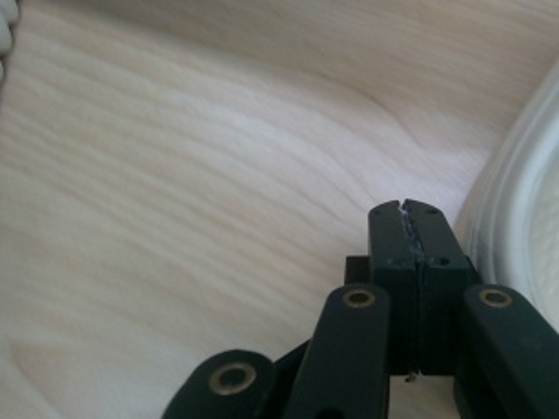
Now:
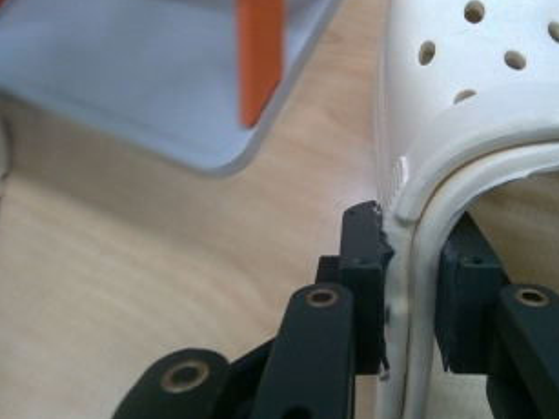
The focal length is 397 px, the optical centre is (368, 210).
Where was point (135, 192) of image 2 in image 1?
[205, 9]
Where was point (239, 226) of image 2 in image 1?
[360, 46]
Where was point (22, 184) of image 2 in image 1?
[45, 5]
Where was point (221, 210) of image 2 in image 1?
[331, 27]
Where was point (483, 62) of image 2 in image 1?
out of view
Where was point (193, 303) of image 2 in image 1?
[301, 145]
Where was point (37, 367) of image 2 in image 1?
[84, 230]
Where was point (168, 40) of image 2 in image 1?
out of view
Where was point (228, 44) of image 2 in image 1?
out of view
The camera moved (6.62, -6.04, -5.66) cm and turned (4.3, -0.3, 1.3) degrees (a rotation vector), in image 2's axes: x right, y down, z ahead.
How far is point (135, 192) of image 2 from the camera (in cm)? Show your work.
In image 1: (205, 9)
Lens distortion: small
Corrected for the turn = (205, 9) rotated by (-4.3, 0.3, -1.3) degrees = (209, 49)
Shift in y = 49 − 192 = -143 px
Pixels from centre = 49 − 210 = -161 px
Depth = (focal length × move down − pixels from centre × move ahead) / shift = (397 × (-6.04) − (-161) × (-5.66)) / (-143) = (-2397.88 − 911.26) / (-143) = -3309.14 / (-143) = 23.1 cm
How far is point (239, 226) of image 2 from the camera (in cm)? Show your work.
In image 1: (360, 46)
Lens distortion: small
Corrected for the turn = (360, 46) rotated by (-4.3, 0.3, -1.3) degrees = (359, 80)
Shift in y = 80 − 226 = -146 px
Pixels from centre = 80 − 210 = -130 px
Depth = (focal length × move down − pixels from centre × move ahead) / shift = (397 × (-6.04) − (-130) × (-5.66)) / (-146) = (-2397.88 − 735.8) / (-146) = -3133.68 / (-146) = 21.5 cm
